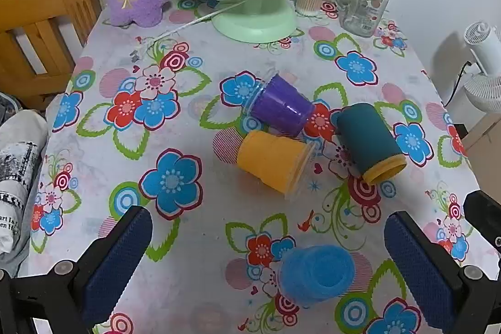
Tearing strips off a print of this image starting at its bottom, which of the white fan or the orange cup seen at (275, 159) is torn away first?
Answer:
The orange cup
Suppose you skip the orange cup seen at (275, 159) except when it is farther from the camera than the white fan. Do you skip the orange cup seen at (275, 159)?
Answer:
Yes
Turn the picture a quarter turn counterclockwise: would the orange cup seen at (275, 159) be above or below the white fan?
Answer:
Below
Counting pixel columns from the left edge, does the blue cup seen at (315, 274) sit in a higher-numbered column than the white fan?
Answer:
No
Does `assert z(the purple cup seen at (277, 105)) >= z(the blue cup seen at (315, 274))` pass, with z the distance along the camera's optical axis?
Answer:
Yes
